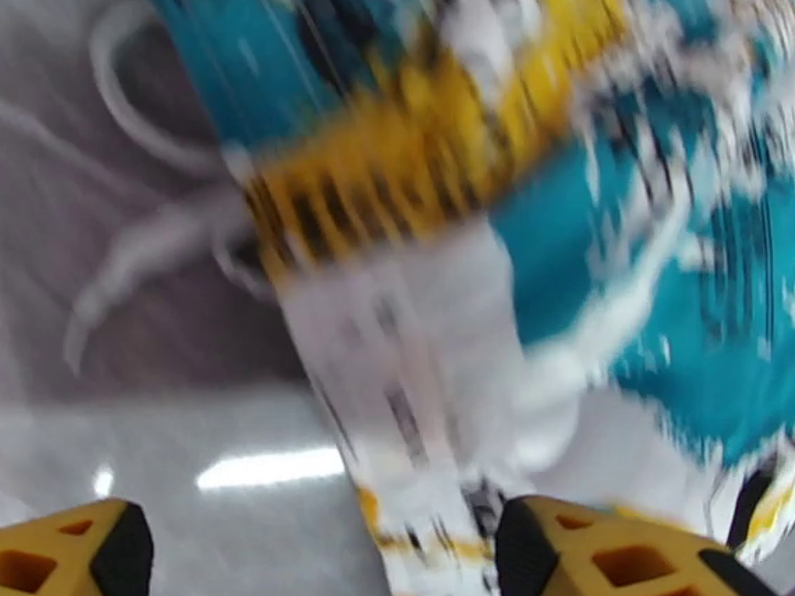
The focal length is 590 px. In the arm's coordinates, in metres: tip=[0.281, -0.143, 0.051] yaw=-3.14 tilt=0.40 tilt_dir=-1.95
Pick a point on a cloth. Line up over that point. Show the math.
Cloth: pixel (599, 177)
Going straight down, the gripper lands at: (307, 421)
Error right in the image ~ 0.054 m
Error up in the image ~ 0.059 m
Image right, in the arm's axes = (cos(yaw), sin(yaw)) = (cos(-3.14), sin(-3.14)) = (-1.000, -0.002)
Image up, in the arm's axes = (-sin(yaw), cos(yaw)) = (0.002, -1.000)
Move = error right * image right + error up * image up = 0.054 * (-1.000, -0.002) + 0.059 * (0.002, -1.000) = (-0.054, -0.059) m
New position = tip + move = (0.281, -0.143) + (-0.054, -0.059) = (0.227, -0.202) m
Length of the move = sqrt((-0.054)**2 + (-0.059)**2) = 0.080 m
Lined up before the move (within 0.02 m)? 0.080 >= 0.02, so no
